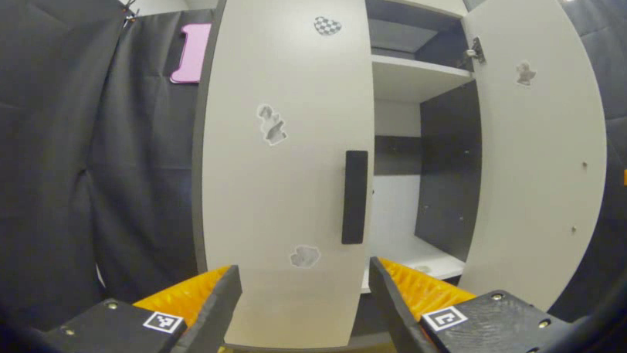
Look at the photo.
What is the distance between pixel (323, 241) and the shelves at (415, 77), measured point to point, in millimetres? approx 402 mm
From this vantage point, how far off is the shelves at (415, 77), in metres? The depth is 0.446 m.
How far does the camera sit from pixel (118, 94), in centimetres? About 72.0 cm.
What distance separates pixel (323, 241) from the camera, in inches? I'd estimate 14.3 in.
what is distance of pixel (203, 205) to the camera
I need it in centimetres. 34.1 cm or so.
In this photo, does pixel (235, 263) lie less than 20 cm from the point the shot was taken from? Nope
